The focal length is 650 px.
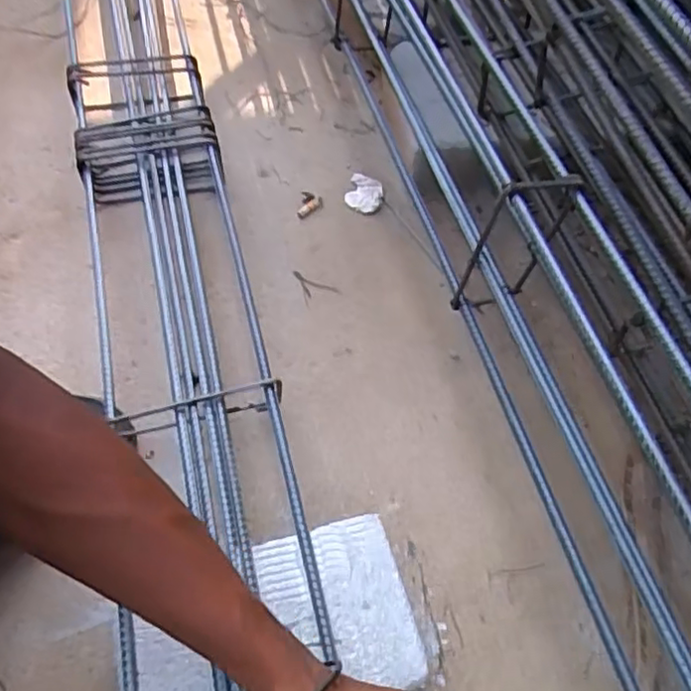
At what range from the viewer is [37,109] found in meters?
0.85

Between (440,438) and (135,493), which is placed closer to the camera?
(135,493)

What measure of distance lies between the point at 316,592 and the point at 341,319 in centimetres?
30.1

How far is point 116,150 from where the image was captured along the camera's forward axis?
2.433 ft

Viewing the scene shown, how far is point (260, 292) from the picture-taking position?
0.69 meters

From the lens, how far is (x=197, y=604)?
13.34 inches

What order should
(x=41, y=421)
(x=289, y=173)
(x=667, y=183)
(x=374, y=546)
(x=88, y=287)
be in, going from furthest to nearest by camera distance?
1. (x=289, y=173)
2. (x=88, y=287)
3. (x=374, y=546)
4. (x=667, y=183)
5. (x=41, y=421)

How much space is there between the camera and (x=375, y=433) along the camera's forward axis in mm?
612

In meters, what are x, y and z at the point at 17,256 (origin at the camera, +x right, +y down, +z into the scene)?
(-0.355, -0.096, 0.726)

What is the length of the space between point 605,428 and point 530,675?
0.23 metres

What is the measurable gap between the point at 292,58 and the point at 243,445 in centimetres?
62.3

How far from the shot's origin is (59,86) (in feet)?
2.85

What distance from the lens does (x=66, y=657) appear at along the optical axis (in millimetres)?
513

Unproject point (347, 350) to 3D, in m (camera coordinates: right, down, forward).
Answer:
(0.004, 0.006, 0.664)

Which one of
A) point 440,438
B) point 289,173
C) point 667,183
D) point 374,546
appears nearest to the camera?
point 667,183

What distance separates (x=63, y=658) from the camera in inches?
20.18

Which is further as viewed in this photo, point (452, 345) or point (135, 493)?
point (452, 345)

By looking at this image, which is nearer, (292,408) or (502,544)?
(502,544)

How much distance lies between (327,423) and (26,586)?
281mm

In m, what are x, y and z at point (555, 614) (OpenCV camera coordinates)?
(0.178, 0.227, 0.539)

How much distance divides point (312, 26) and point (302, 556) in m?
0.77

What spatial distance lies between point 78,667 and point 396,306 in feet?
1.43

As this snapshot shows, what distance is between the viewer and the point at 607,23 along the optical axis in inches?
23.55
